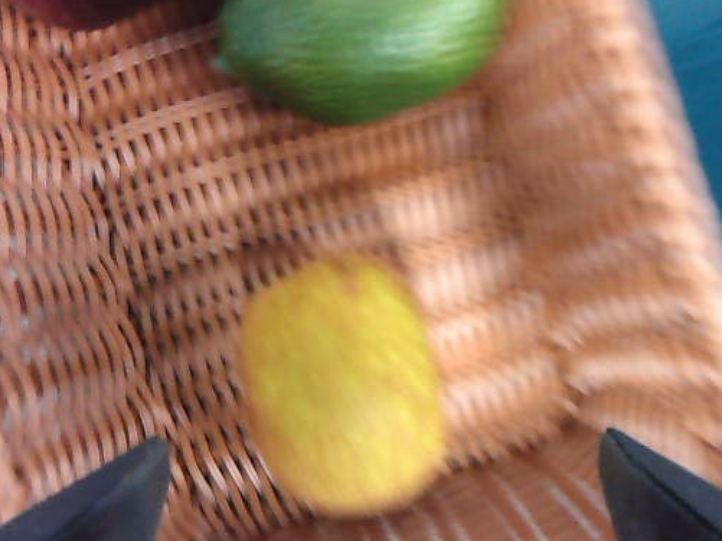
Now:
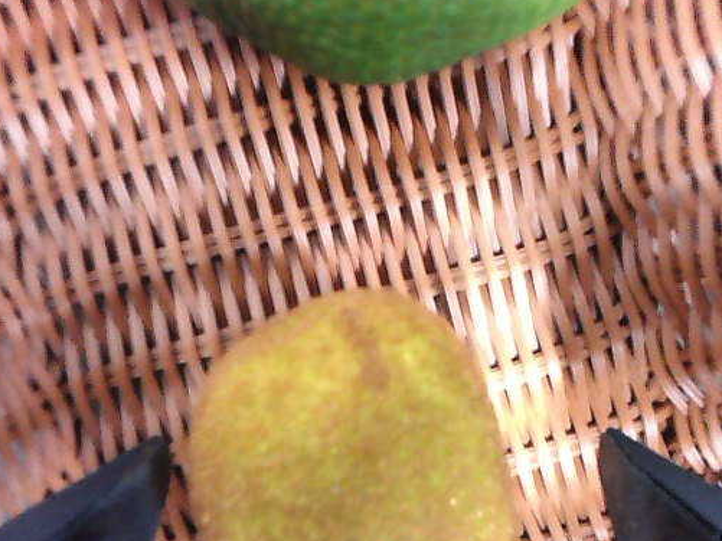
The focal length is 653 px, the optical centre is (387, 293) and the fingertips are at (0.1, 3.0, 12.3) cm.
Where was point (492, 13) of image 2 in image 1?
[421, 83]
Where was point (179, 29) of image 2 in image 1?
[223, 95]
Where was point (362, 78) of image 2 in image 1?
[344, 123]
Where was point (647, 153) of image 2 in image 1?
[534, 169]
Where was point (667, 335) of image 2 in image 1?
[554, 296]
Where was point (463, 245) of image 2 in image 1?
[415, 237]
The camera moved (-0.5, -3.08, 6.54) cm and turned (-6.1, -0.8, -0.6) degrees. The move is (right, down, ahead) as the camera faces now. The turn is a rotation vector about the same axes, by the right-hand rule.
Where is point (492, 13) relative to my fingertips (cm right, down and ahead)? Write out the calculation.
Same point in image 1: (421, 83)
Lens distortion: small
Corrected for the turn = (421, 83) rotated by (6.1, 0.8, 0.6) degrees = (434, 3)
Disparity in x = 434 - 492 = -58 px
Pixels from centre = 434 - 387 = 47 px
Depth = (focal length * move right - pixels from centre * move ahead) / disparity = (653 * (-0.5) - 47 * 6.54) / (-58) = (-326.5 - 307.38) / (-58) = -633.88 / (-58) = 10.9 cm
Right of the camera = (x - centre x) * depth / focal length = (492 - 387) * 10.9 / 653 = 1.8 cm
Down from the camera = (y - centre y) * depth / focal length = (13 - 293) * 10.9 / 653 = -4.7 cm
From the fingertips = (right, down, depth) - fingertips = (1.8, -4.7, 10.9) - (0.1, 3.0, 12.3) = (1.7, -7.7, -1.4) cm
Between the fingers? no
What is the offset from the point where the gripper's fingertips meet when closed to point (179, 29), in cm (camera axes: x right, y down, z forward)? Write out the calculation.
Same point in image 1: (223, 95)
Lens distortion: small
Corrected for the turn = (223, 95) rotated by (6.1, 0.8, 0.6) degrees = (229, 15)
Disparity in x = 229 - 179 = 50 px
Pixels from centre = 229 - 387 = -158 px
Depth = (focal length * move right - pixels from centre * move ahead) / disparity = (653 * (-0.5) - (-158) * 6.54) / 50 = (-326.5 - (-1033.32)) / 50 = 706.82 / 50 = 14.1 cm
Right of the camera = (x - centre x) * depth / focal length = (179 - 387) * 14.1 / 653 = -4.5 cm
Down from the camera = (y - centre y) * depth / focal length = (29 - 293) * 14.1 / 653 = -5.7 cm
From the fingertips = (right, down, depth) - fingertips = (-4.5, -5.7, 14.1) - (0.1, 3.0, 12.3) = (-4.6, -8.7, 1.8) cm
Between the fingers? no
